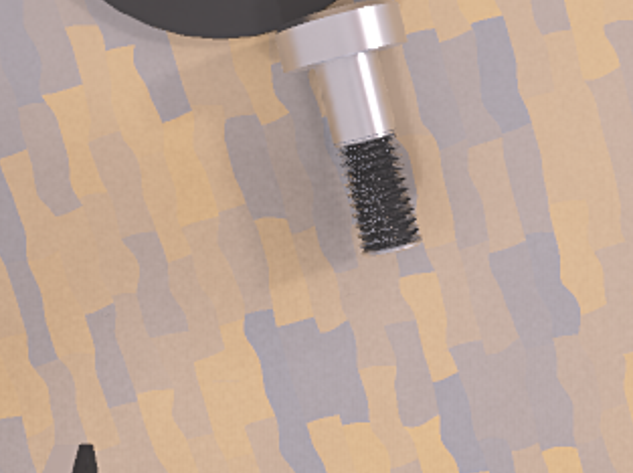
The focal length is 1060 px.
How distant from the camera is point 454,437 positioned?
281 mm

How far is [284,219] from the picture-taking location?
0.275m

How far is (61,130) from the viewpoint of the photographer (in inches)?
10.76

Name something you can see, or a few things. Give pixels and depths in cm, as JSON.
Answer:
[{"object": "bolt", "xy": [358, 112], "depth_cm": 24.9}]

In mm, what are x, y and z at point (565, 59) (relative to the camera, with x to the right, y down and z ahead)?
(62, -44, 269)

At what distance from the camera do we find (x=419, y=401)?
0.918 ft

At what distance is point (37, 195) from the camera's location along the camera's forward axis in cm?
27.5

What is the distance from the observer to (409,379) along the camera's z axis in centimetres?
27.9

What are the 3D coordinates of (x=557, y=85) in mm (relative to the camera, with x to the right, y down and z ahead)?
(61, -38, 270)

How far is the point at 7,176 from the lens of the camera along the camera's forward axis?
27.5cm

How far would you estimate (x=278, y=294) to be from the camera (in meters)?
0.277
